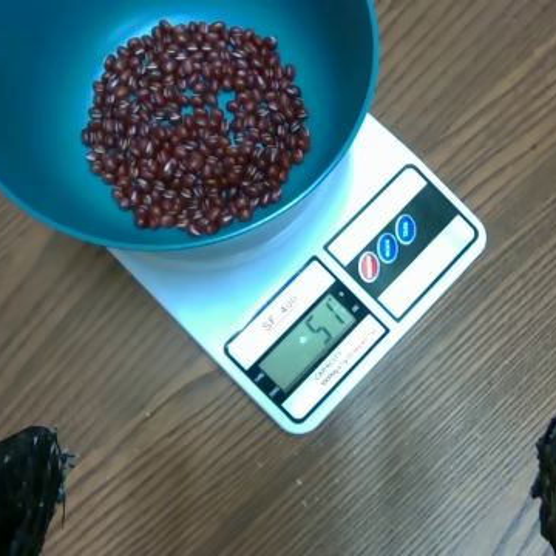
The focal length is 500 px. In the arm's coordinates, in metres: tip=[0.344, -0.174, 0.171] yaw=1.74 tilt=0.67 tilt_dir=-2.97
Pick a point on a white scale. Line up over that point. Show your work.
White scale: at (298, 298)
Spot straight below the gripper: (303, 413)
Error right in the image ≈ -0.003 m
Error up in the image ≈ 0.057 m
Image right, in the arm's axes = (cos(yaw), sin(yaw)) = (cos(1.74), sin(1.74)) = (-0.168, 0.986)
Image up, in the arm's axes = (-sin(yaw), cos(yaw)) = (-0.986, -0.168)
Move = error right * image right + error up * image up = -0.003 * (-0.168, 0.986) + 0.057 * (-0.986, -0.168) = (-0.056, -0.013) m
Goal = tip + move = (0.344, -0.174) + (-0.056, -0.013) = (0.288, -0.187) m
Distance to move = sqrt((-0.056)^2 + (-0.013)^2) = 0.057 m
Lined up before moving (within 0.02 m)? 0.057 >= 0.02, so no
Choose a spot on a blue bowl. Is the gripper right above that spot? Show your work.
Blue bowl: at (31, 47)
Spot straight below the gripper: (303, 413)
Error right in the image ≈ -0.127 m
Error up in the image ≈ 0.164 m
Image right, in the arm's axes = (cos(yaw), sin(yaw)) = (cos(1.74), sin(1.74)) = (-0.168, 0.986)
Image up, in the arm's axes = (-sin(yaw), cos(yaw)) = (-0.986, -0.168)
Move = error right * image right + error up * image up = -0.127 * (-0.168, 0.986) + 0.164 * (-0.986, -0.168) = (-0.140, -0.153) m
Goal = tip + move = (0.344, -0.174) + (-0.140, -0.153) = (0.204, -0.327) m
Distance to move = sqrt((-0.140)^2 + (-0.153)^2) = 0.207 m
Lined up (within 0.02 m)? 0.207 >= 0.02, so no
